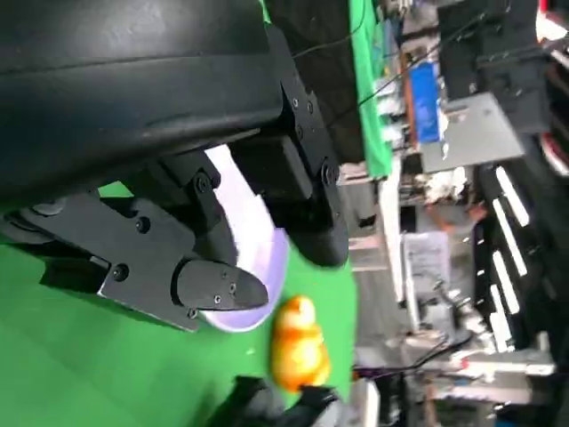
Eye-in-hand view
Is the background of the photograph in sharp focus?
No, the background appears noticeably blurred.

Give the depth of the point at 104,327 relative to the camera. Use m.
0.19

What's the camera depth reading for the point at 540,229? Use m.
4.88

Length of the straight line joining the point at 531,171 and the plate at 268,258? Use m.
5.74

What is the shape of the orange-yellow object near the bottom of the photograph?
Rounded, with a narrower top and wider base

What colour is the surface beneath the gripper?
Bright green

